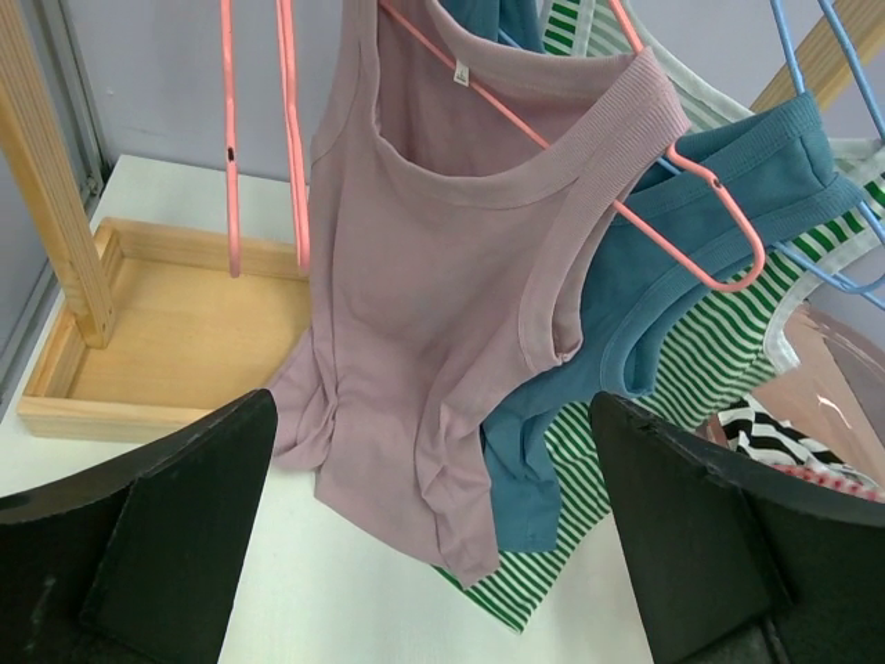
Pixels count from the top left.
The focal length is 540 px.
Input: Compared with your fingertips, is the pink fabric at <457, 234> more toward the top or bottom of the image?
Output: top
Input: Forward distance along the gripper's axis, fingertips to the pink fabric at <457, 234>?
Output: 0.231 meters
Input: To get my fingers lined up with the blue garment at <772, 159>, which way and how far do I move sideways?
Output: right: 0.177 meters
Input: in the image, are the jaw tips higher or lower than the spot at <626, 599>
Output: higher
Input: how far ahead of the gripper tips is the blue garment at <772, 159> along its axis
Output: 0.178 meters
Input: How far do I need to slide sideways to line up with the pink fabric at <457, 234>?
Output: right: 0.010 meters
